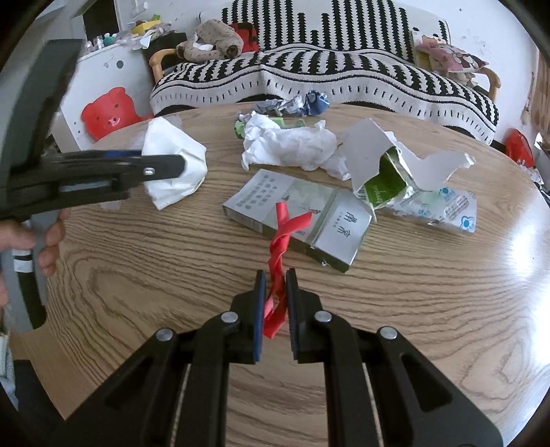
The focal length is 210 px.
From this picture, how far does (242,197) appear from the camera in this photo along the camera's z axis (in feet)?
0.537

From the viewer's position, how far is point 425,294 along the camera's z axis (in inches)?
4.37

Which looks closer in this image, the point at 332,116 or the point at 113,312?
the point at 113,312

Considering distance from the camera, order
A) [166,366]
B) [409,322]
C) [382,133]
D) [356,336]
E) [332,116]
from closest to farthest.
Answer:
[166,366] < [356,336] < [409,322] < [382,133] < [332,116]

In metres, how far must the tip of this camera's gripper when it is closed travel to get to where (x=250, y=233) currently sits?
0.047

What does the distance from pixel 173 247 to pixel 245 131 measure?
0.433ft

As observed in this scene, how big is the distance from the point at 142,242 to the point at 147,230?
13 millimetres

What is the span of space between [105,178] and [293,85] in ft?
2.475

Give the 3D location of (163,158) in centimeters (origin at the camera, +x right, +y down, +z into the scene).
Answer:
(-8.3, -4.9, 13.3)

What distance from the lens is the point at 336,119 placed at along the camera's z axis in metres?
0.271

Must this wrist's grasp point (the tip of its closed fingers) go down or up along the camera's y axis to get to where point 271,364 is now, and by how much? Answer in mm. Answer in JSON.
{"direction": "down", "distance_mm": 41}

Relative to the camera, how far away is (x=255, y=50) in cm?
85.1

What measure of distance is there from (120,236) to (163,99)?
94.5 cm

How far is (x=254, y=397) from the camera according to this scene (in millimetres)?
87

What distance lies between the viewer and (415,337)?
0.312 ft

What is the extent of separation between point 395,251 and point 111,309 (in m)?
0.226

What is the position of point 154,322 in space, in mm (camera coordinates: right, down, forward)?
(-84, 67, 117)

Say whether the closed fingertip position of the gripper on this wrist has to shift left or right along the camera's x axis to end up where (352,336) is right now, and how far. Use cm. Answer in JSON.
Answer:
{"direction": "right", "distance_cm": 2.5}

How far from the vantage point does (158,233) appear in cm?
16.7

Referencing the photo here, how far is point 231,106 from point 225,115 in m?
0.047

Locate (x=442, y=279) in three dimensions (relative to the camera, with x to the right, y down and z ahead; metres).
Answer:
(0.121, 0.039, 0.114)

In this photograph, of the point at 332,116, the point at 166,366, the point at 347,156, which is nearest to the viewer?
the point at 166,366

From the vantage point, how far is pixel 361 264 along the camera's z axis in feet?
0.434

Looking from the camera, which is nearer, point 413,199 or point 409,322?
point 409,322

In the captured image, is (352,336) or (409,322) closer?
(352,336)

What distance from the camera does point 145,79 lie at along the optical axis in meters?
1.049

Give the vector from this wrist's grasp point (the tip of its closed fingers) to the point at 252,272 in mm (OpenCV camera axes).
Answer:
(-17, -6, 9)
